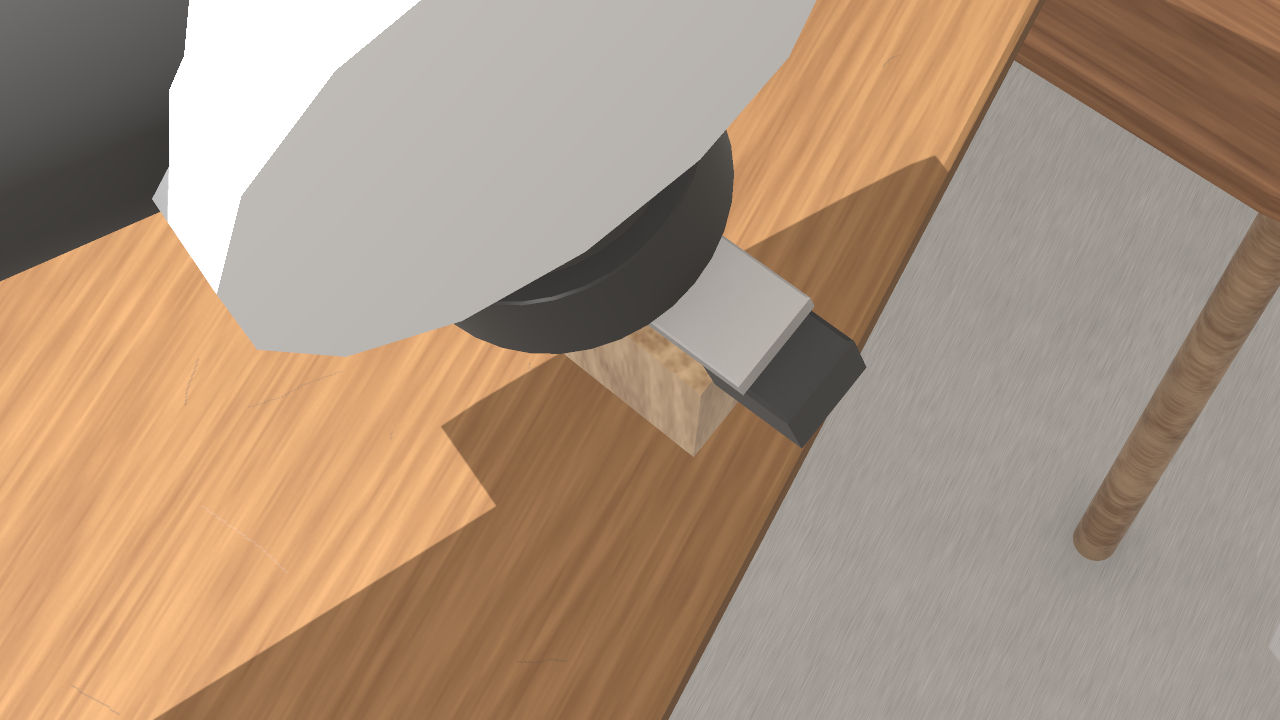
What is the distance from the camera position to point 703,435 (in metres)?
0.639

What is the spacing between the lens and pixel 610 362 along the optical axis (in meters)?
0.612

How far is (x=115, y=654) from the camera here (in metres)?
0.712

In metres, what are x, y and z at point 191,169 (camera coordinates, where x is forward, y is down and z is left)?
(0.365, -0.025, 0.058)

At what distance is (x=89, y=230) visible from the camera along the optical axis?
1.237 ft

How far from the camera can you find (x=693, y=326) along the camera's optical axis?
1.717ft

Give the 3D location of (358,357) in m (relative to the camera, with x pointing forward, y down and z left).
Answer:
(0.755, -0.001, 0.075)

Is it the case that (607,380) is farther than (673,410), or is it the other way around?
(607,380)

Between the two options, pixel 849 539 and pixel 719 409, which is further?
pixel 849 539

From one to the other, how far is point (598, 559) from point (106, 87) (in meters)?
0.395

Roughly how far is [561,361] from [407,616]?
0.276ft

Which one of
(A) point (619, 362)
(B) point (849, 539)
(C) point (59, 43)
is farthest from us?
(B) point (849, 539)

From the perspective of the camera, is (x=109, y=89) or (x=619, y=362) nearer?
(x=109, y=89)

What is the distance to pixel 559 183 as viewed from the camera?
0.411 m

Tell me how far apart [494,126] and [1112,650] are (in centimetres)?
140.0

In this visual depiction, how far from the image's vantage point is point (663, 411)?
623mm

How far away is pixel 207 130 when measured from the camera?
0.358m

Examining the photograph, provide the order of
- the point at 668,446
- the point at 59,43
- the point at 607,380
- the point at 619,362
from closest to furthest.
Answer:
the point at 59,43 → the point at 619,362 → the point at 607,380 → the point at 668,446

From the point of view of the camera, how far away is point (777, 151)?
795 millimetres

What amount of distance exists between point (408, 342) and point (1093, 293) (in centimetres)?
114.2

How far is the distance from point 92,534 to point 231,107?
0.389 m

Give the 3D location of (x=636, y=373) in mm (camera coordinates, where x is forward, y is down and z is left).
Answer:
(596, 3, 1)

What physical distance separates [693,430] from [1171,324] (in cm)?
126.9
